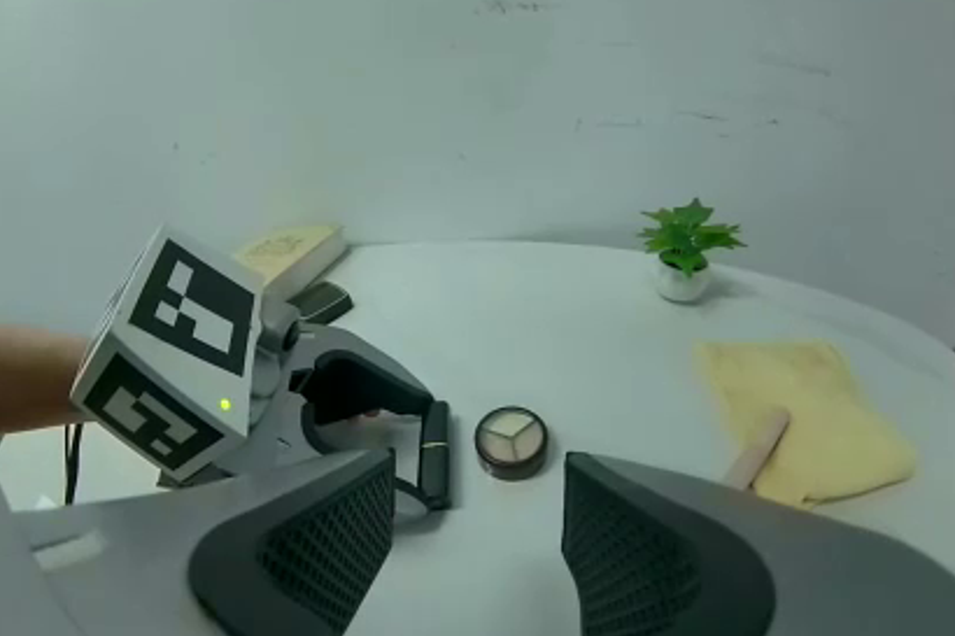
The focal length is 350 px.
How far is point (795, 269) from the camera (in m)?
0.497
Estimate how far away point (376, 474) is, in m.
0.089
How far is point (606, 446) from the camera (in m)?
0.228
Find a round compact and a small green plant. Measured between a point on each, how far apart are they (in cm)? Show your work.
Round compact: at (511, 439), depth ≈ 22.6 cm
Small green plant: at (681, 236), depth ≈ 32.4 cm
Difference across the image ≈ 23.9 cm
Depth difference = 32.4 − 22.6 = 9.8 cm
Distance = √(difference across the image² + depth difference²) = √(23.9² + 9.8²) = 25.8 cm
